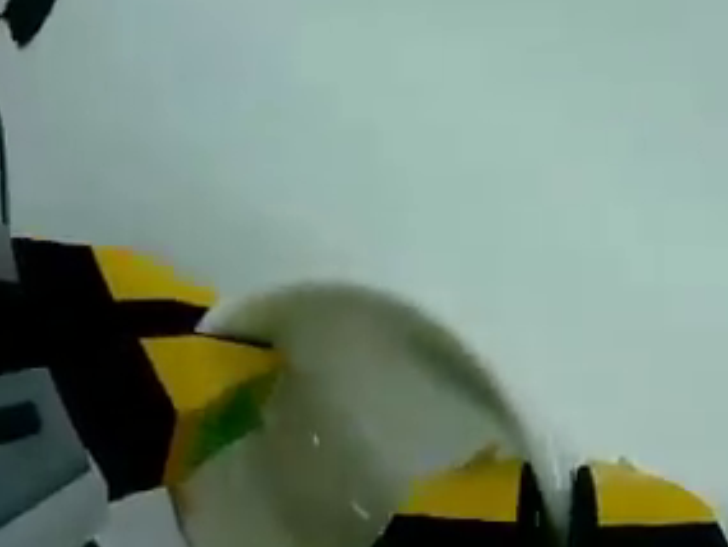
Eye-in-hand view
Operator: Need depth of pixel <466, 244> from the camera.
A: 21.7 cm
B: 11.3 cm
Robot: A
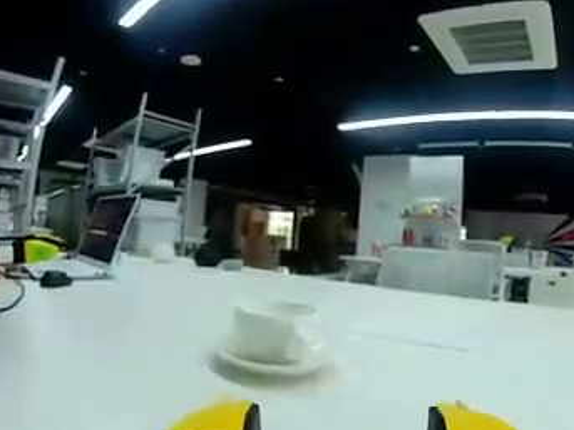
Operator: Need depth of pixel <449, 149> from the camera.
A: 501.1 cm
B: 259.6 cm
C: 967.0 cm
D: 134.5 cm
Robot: A
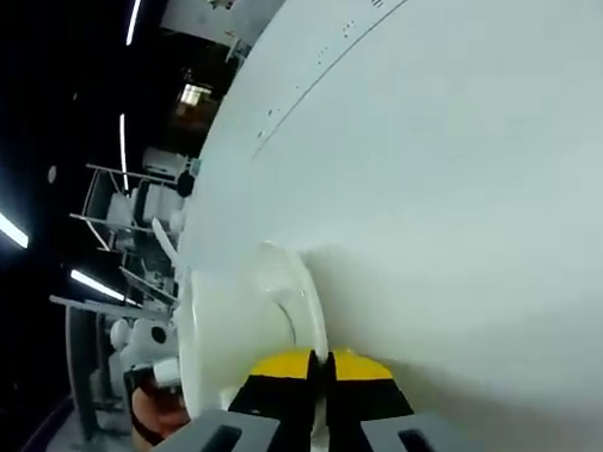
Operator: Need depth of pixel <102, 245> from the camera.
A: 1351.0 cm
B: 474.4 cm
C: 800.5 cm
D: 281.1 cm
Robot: D
